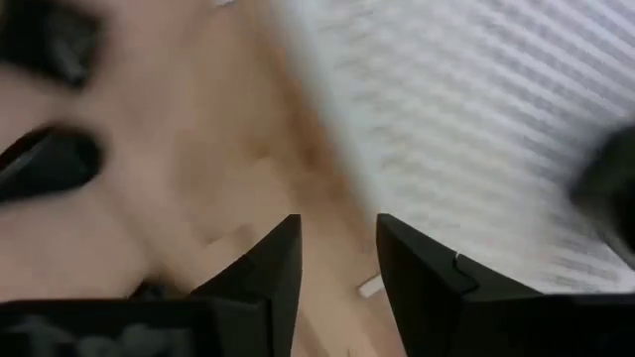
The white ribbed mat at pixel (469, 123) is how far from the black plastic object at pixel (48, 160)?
approx 37.7 centimetres
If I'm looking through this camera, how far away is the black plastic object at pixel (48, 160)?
The camera is 22.9 centimetres from the black plastic object at pixel (48, 160).
